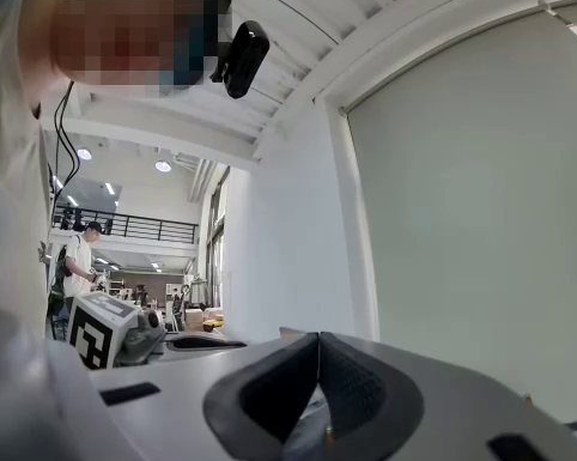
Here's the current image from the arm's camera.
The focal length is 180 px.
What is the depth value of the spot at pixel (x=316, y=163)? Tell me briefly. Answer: Measured from the camera, the spot at pixel (x=316, y=163) is 1.22 m away.
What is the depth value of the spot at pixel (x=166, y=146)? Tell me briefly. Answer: Measured from the camera, the spot at pixel (x=166, y=146) is 1.79 m away.
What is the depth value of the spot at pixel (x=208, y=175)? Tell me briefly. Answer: Measured from the camera, the spot at pixel (x=208, y=175) is 6.48 m away.
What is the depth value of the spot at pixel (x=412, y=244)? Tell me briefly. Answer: Measured from the camera, the spot at pixel (x=412, y=244) is 0.78 m away.
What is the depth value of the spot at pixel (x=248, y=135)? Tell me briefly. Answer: Measured from the camera, the spot at pixel (x=248, y=135) is 2.10 m away.
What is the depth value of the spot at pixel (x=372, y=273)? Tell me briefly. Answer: Measured from the camera, the spot at pixel (x=372, y=273) is 0.93 m away.
